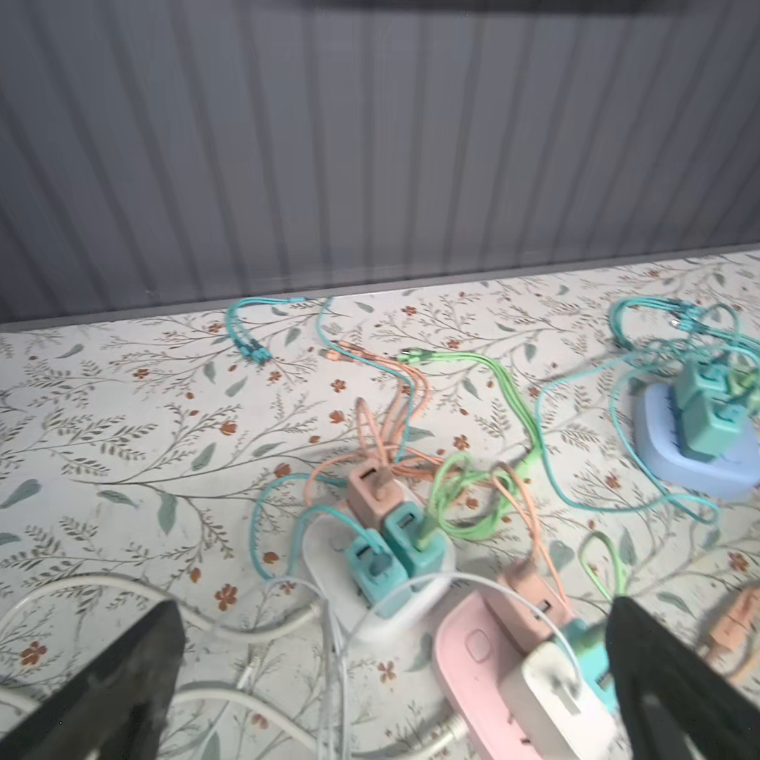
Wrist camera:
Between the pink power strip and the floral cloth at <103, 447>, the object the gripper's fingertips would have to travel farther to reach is the floral cloth.
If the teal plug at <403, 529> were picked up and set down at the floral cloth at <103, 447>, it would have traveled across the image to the left.
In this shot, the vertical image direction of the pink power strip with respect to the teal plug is down.
